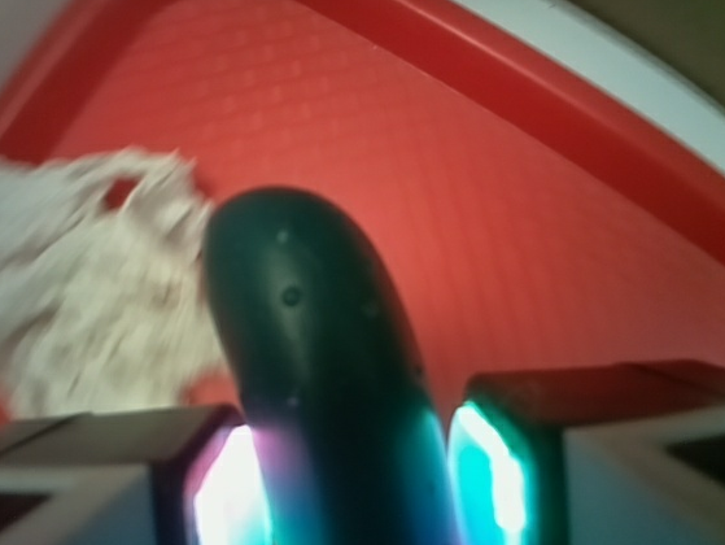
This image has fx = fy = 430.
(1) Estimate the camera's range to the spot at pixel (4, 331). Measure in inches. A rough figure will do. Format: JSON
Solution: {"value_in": 5}
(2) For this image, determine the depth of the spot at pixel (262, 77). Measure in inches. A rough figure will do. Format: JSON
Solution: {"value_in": 6}
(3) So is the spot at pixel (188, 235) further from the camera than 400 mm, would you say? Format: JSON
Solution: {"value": false}
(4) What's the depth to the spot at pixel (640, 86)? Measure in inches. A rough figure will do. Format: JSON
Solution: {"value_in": 6}
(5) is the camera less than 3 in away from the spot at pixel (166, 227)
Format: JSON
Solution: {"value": false}
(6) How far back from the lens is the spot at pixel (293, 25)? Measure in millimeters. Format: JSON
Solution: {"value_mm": 162}
